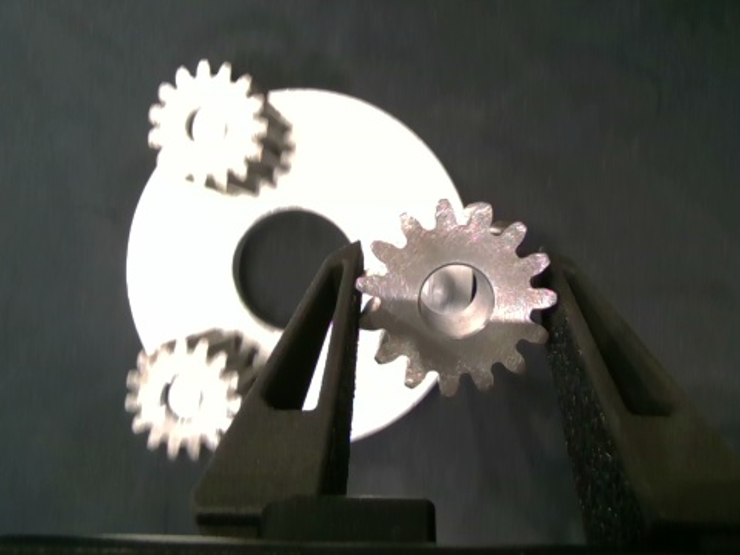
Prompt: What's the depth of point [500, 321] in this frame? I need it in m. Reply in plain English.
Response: The distance between the lens and point [500, 321] is 0.104 m.

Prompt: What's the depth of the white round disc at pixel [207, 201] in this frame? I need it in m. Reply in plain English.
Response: The distance between the lens and the white round disc at pixel [207, 201] is 0.200 m.

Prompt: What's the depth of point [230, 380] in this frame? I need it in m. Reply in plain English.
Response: The distance between the lens and point [230, 380] is 0.174 m.

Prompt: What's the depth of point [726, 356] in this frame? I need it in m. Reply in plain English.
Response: The distance between the lens and point [726, 356] is 0.185 m.

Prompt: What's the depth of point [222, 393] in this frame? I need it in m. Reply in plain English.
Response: The distance between the lens and point [222, 393] is 0.173 m.

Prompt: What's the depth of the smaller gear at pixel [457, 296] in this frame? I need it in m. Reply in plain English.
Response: The distance between the lens and the smaller gear at pixel [457, 296] is 0.112 m.

